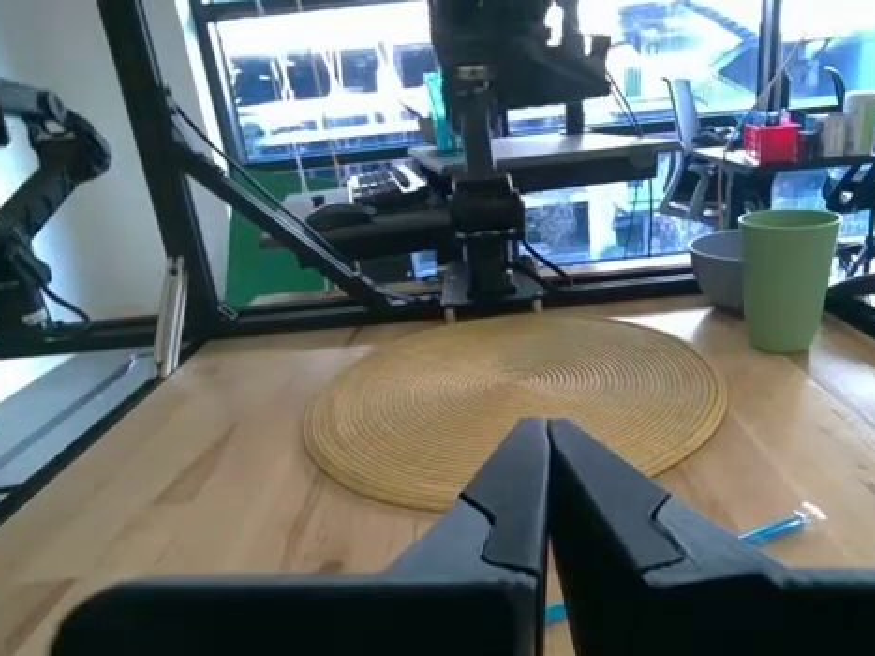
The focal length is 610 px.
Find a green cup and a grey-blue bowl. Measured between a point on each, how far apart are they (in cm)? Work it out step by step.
Green cup: at (789, 237), depth ≈ 52.2 cm
Grey-blue bowl: at (714, 246), depth ≈ 71.2 cm
Difference across the image ≈ 2.1 cm
Depth difference = 71.2 − 52.2 = 19.0 cm
Total distance = √(difference across the image² + depth difference²) = √(2.1² + 19.0²) = 19.1 cm
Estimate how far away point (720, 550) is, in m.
0.062
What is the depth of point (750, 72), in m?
3.397
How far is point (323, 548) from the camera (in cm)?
36.5
